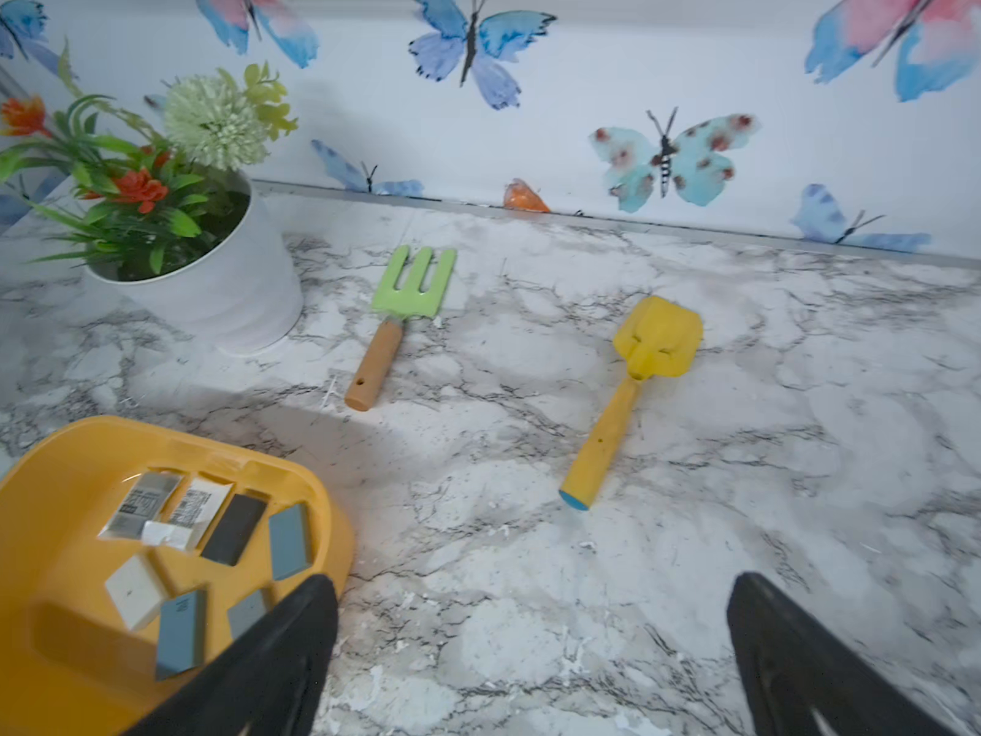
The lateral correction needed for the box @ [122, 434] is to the left.
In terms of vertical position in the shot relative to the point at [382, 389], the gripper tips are further down.
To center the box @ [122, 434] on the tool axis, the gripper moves 305 millimetres left and 95 millimetres down.
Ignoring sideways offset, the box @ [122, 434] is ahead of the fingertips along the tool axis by 192 millimetres.
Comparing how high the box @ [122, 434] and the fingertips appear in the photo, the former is higher.
